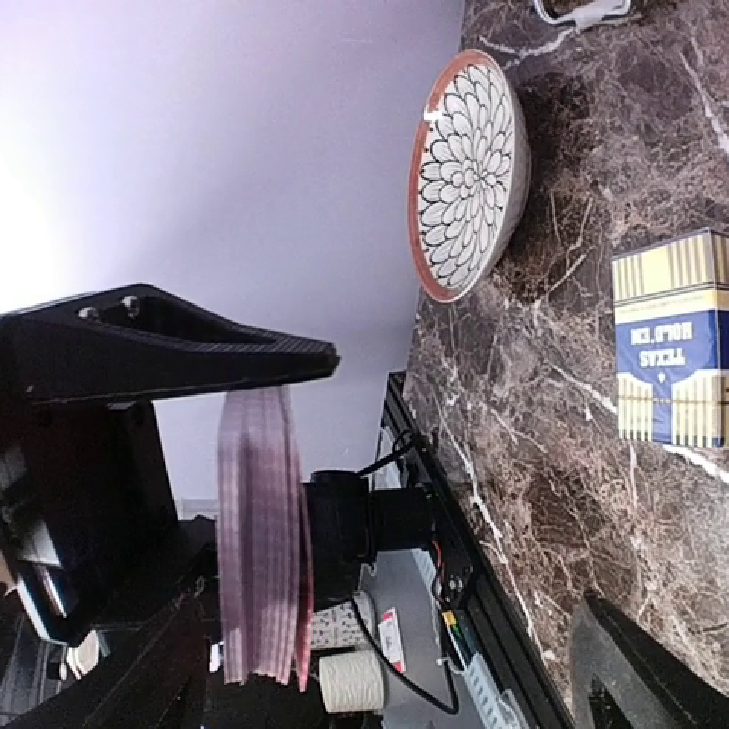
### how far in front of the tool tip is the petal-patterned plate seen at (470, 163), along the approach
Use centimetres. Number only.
39

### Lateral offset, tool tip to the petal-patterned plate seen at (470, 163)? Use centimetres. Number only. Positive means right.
7

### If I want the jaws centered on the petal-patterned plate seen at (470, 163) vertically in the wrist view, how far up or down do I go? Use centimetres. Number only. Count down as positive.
-6

